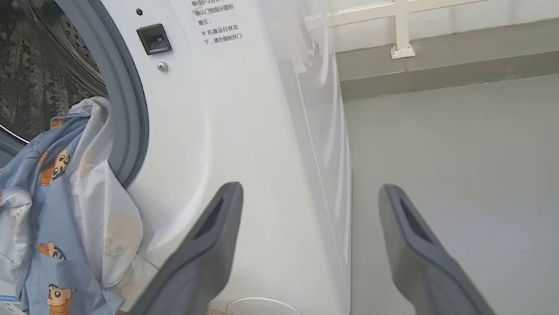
From the camera's point of view, which is nearer: pixel column 398, row 29 or pixel column 261, row 210? pixel column 261, row 210
Measured from the camera, is pixel column 477, row 58 farther than pixel column 183, row 275? Yes or no? Yes
Work out how far pixel column 248, row 5 is from the camera's viewpoint. (in centimeters) 22.0
Let me know the depth of pixel column 99, row 132. (in centimeters) 38.9
